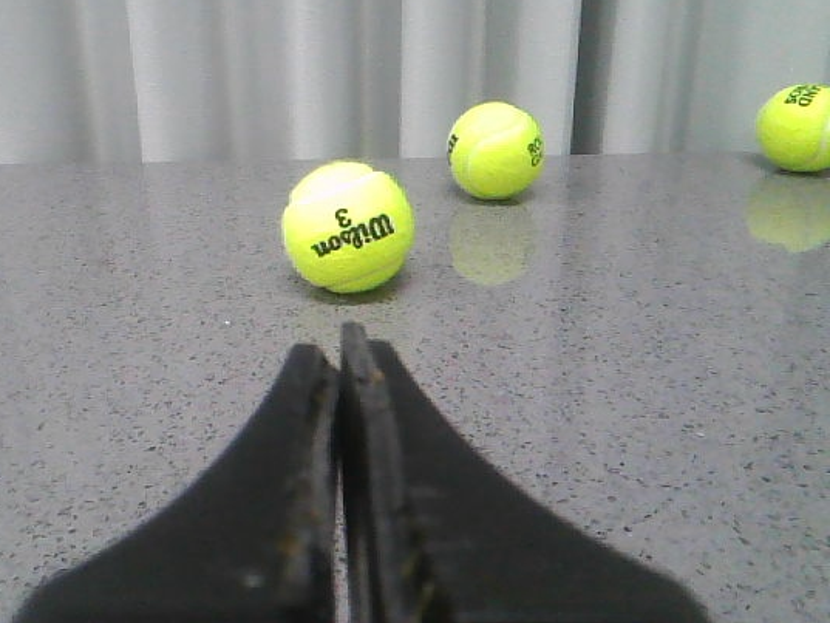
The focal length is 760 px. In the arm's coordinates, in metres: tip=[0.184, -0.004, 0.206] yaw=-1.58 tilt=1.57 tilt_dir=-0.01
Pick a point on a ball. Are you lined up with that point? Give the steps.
Ball: pixel (346, 223)
Going straight down, the gripper lands: below the picture
Gap right in the picture ≈ 0.008 m
Gap up in the picture ≈ 0.238 m
Picture right, in the arm's axes = (cos(yaw), sin(yaw)) = (cos(-1.58), sin(-1.58)) = (-0.009, -1.000)
Picture up, in the arm's axes = (-sin(yaw), cos(yaw)) = (1.000, -0.009)
Move = gap right * picture right + gap up * picture up = 0.008 * (-0.009, -1.000) + 0.238 * (1.000, -0.009) = (0.238, -0.010) m
New position = tip + move = (0.184, -0.004) + (0.238, -0.010) = (0.422, -0.014) m
Distance to move = sqrt(0.238^2 + (-0.010)^2) = 0.238 m
Lined up (within 0.02 m)? 0.238 >= 0.02, so no
